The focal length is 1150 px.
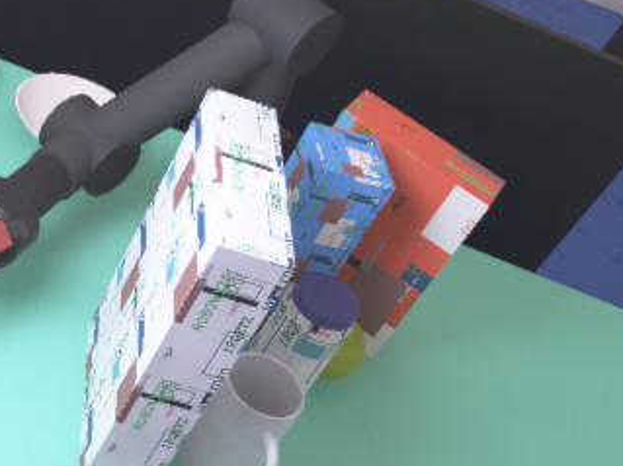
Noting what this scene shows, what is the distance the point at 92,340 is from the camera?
1005 mm

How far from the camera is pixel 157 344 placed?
80.7cm

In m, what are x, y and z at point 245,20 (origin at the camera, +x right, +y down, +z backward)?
(-0.058, -0.184, -1.002)

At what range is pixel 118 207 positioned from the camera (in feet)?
3.897

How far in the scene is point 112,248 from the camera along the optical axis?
113.5 cm

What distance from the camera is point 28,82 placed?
48.25 inches

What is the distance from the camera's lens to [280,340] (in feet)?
3.373

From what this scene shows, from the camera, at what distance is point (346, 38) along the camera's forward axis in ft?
5.266

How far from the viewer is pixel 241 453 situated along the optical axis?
36.78 inches

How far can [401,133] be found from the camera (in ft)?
3.632

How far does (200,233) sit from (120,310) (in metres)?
0.183

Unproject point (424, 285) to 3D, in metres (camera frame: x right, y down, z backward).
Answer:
(0.107, 0.051, -1.136)

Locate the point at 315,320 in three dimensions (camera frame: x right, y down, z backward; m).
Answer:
(0.003, 0.076, -1.006)
